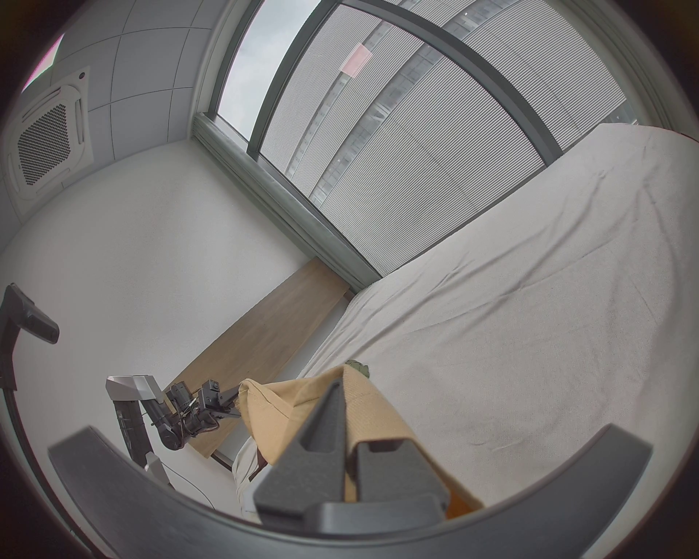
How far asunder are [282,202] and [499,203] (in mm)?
1401

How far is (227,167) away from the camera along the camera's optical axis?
1.37m

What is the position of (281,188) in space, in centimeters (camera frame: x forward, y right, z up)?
(132.9, -53.0, 72.1)

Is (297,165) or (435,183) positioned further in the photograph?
(297,165)

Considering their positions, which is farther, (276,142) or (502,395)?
(276,142)

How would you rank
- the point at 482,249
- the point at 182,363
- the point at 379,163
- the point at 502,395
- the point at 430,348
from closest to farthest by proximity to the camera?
the point at 502,395 < the point at 430,348 < the point at 482,249 < the point at 182,363 < the point at 379,163

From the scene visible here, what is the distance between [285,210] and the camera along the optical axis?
4.513 feet

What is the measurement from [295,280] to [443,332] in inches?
44.35

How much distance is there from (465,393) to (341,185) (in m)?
1.34

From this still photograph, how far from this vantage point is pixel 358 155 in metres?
1.07

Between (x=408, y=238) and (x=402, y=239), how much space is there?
0.04 m

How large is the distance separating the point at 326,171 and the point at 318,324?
1.09 m

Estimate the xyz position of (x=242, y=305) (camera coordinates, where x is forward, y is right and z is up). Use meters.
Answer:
(1.108, -0.689, -0.158)

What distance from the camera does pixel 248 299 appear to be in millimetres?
1150

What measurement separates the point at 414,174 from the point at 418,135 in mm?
225

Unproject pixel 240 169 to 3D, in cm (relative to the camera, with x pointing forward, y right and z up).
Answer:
(131.6, -92.3, 94.2)

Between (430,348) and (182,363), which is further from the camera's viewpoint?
(182,363)

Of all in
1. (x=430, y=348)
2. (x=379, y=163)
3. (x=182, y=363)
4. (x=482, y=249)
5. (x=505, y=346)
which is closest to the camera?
(x=505, y=346)

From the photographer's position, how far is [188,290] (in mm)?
944

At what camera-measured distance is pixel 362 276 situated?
1451mm

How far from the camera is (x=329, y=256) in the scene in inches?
57.69

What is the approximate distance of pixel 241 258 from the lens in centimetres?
124.3

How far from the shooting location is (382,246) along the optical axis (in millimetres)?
1353
